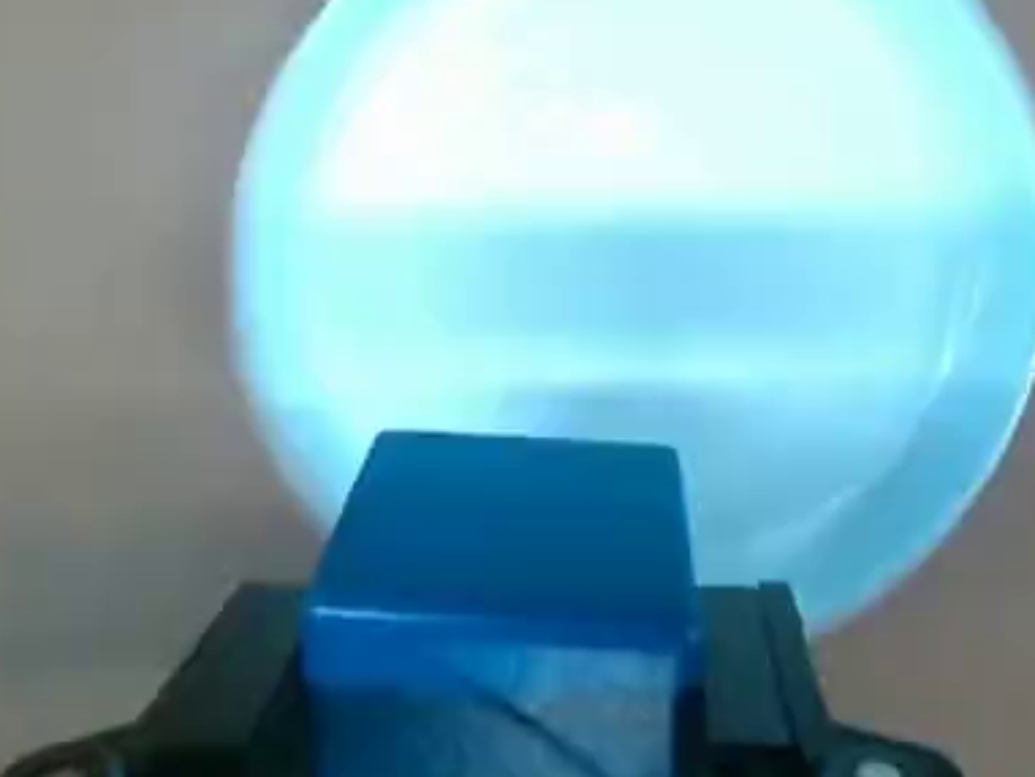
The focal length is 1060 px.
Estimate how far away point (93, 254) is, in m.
0.250
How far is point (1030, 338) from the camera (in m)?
0.253
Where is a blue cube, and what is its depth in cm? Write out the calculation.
Pixel: (446, 748)
Edges: (302, 643), (688, 683)
Size in the image = √((688 - 302)² + (683 - 643)²) = 388 px
Actual size ≈ 4.3 cm
Distance from the camera = focal length · actual size / size in the image = 1060 · 4.3 / 388 = 11.7 cm
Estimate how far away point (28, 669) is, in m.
0.258
